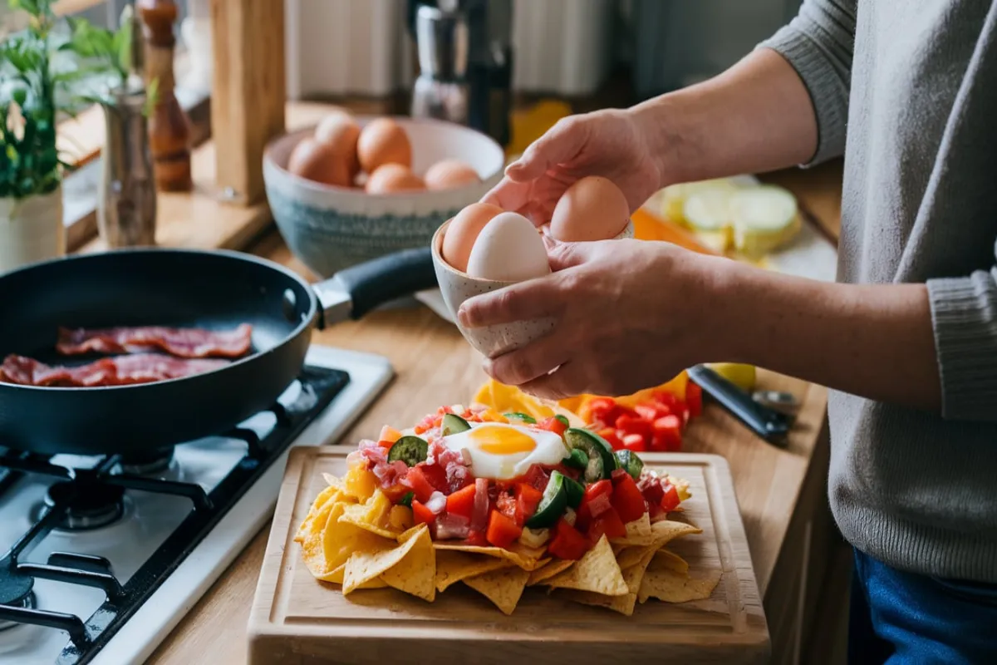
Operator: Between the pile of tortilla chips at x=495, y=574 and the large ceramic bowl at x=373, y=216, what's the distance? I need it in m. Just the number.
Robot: 0.49
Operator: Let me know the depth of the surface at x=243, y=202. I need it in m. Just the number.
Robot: 1.87
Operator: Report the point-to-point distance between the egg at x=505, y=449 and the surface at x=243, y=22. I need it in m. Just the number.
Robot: 0.69
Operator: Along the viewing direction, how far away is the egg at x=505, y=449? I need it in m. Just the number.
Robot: 1.31
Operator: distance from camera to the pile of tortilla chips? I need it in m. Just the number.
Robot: 1.26
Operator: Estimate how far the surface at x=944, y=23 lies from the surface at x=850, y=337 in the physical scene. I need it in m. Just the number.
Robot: 0.20
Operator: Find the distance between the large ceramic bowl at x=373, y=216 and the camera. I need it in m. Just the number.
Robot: 1.66
